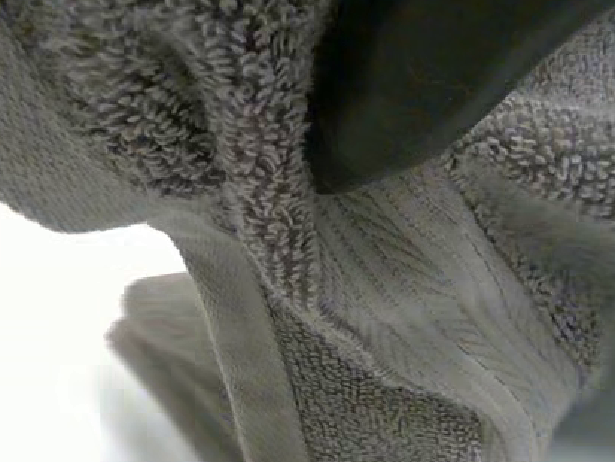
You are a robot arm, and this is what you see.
**Question:** What's the camera depth reading for the point at (15, 254) (inches)?
**Answer:** 18.3 inches

**Question:** Which is closest to the camera between the point at (37, 450) and the point at (45, 340)?
**Answer:** the point at (37, 450)

**Question:** How far would I have to move to get from the point at (14, 400) to the point at (15, 254) in a straight line (inches)?
**Answer:** 6.8 inches

**Question:** The point at (37, 450) from the point at (45, 340), distance (inches)?
**Answer:** 3.3 inches

**Question:** Give me the depth of the point at (14, 400). Give it in inches.
**Answer:** 12.9 inches

